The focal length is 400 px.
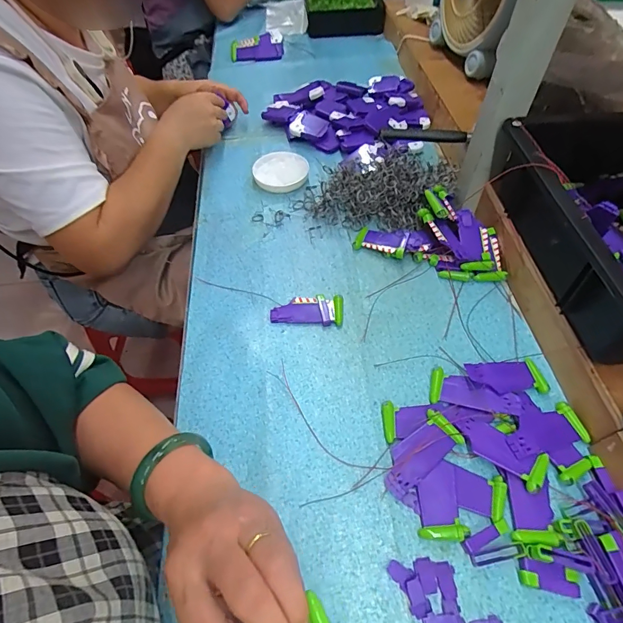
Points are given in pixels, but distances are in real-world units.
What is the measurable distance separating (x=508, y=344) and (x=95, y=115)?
25.57 inches

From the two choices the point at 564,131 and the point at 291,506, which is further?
the point at 564,131

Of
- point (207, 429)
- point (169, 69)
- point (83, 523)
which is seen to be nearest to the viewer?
point (83, 523)

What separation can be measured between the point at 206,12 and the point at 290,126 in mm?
745

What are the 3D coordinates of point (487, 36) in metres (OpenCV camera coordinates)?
(0.295, -0.459, 0.664)

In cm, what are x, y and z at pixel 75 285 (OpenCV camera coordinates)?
(-43.8, -4.9, 73.6)

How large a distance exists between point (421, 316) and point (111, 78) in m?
0.633

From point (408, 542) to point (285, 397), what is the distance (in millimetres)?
183

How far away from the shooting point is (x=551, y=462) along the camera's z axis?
1.256 ft

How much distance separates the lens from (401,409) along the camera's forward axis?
16.67 inches

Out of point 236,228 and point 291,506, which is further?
point 236,228

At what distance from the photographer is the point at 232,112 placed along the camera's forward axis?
2.437 ft

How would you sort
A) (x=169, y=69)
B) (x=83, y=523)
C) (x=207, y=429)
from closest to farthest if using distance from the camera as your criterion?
(x=83, y=523)
(x=207, y=429)
(x=169, y=69)

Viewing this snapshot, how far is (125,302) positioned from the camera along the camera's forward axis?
29.52 inches

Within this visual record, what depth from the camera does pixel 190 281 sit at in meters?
0.547

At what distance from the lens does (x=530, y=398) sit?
0.428 m

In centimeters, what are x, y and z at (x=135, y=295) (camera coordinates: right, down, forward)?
(-32.6, -3.0, 73.5)

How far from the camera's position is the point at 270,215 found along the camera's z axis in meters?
0.615

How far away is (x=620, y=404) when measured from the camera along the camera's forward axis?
0.367 metres

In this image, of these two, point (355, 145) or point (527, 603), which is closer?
point (527, 603)

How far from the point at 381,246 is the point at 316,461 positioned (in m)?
0.296

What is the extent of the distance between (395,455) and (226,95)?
673 millimetres

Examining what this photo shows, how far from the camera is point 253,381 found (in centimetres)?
45.5
